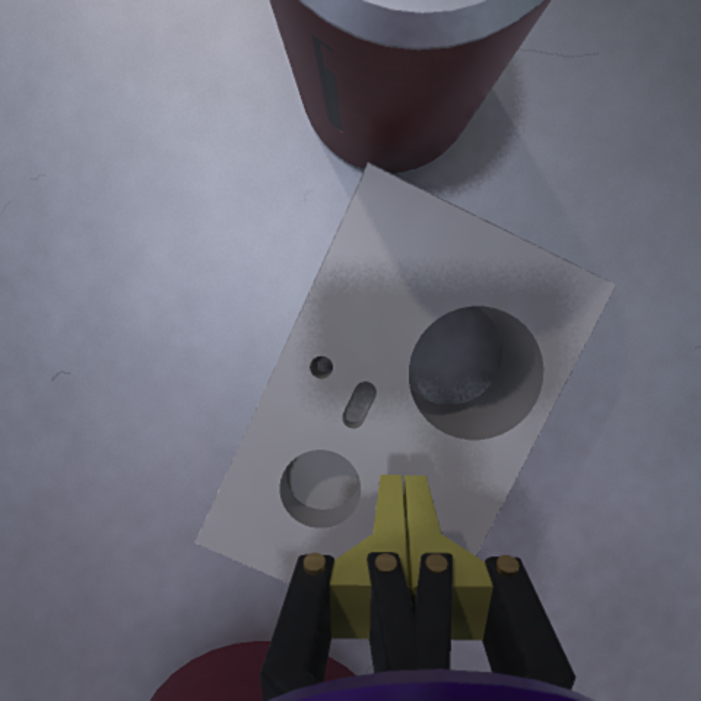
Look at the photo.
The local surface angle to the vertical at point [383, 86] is 0°.
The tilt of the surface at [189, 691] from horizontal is 90°.
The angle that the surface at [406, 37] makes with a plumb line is 45°.
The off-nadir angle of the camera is 7°.
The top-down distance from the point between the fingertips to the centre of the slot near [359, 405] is 1 inch.
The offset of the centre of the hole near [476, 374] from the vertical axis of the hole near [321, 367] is 2 inches.
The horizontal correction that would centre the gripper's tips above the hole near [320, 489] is 1 inch.
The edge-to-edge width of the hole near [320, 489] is 1 inch.
